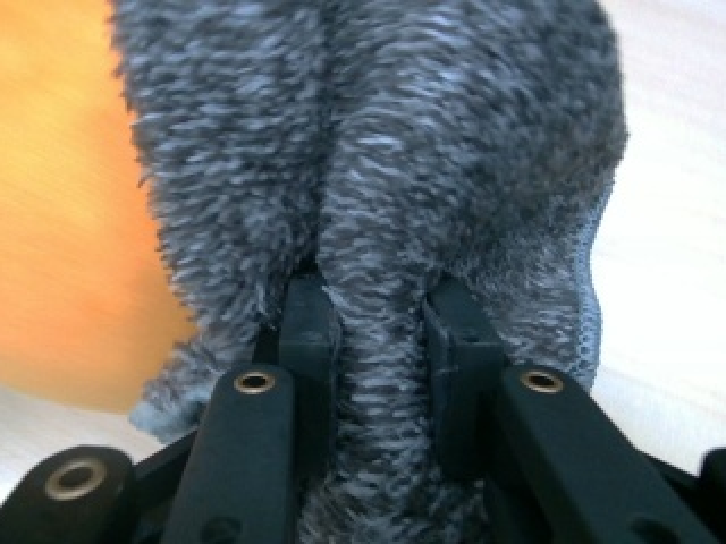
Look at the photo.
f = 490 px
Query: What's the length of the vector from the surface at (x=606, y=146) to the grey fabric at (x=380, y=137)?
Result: Best guess: 5.0cm.
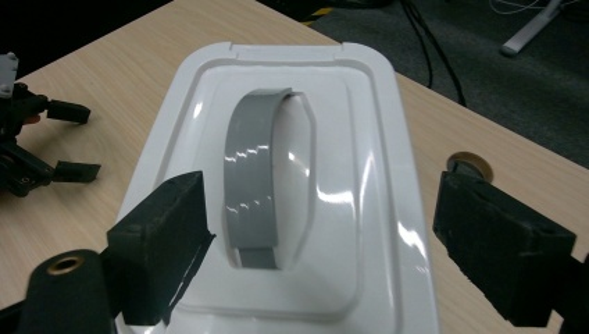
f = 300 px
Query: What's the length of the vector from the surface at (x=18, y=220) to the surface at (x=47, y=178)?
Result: Best guess: 7.0cm.
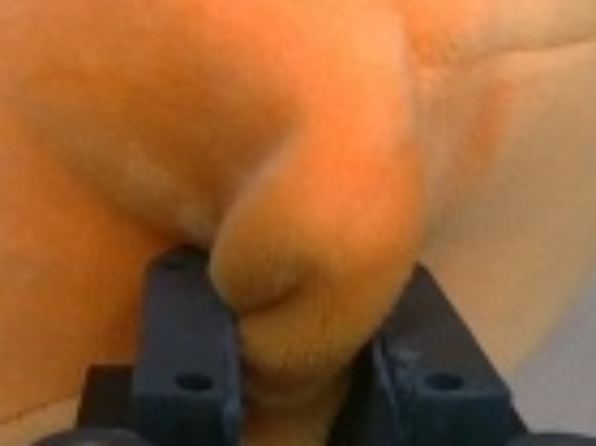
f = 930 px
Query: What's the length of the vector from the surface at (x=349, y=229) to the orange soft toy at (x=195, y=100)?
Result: Best guess: 1.9cm.
